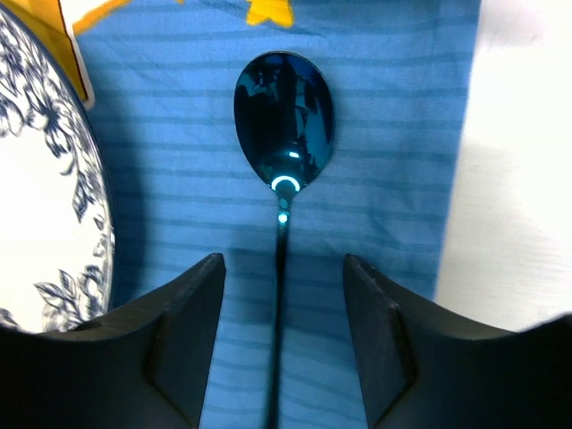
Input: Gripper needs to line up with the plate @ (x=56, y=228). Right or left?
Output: Left
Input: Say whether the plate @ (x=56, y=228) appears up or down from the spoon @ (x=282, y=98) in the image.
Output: Down
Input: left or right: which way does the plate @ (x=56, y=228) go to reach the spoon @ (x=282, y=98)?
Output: Right
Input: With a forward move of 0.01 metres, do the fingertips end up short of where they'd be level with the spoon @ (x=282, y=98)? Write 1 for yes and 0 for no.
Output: 1
